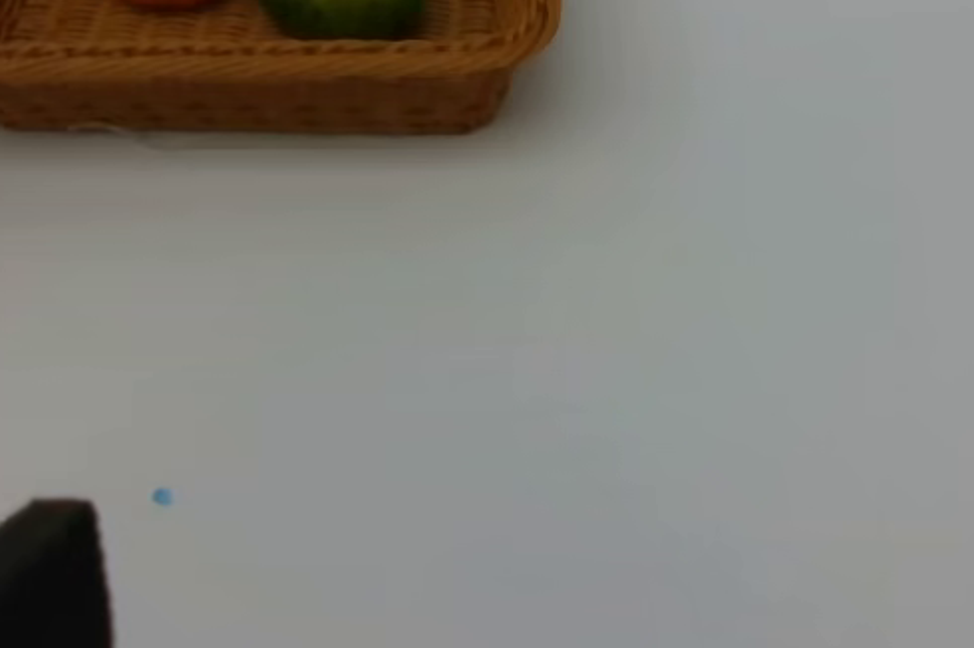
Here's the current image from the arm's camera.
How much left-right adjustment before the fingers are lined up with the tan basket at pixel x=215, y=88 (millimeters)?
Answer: left: 127 mm
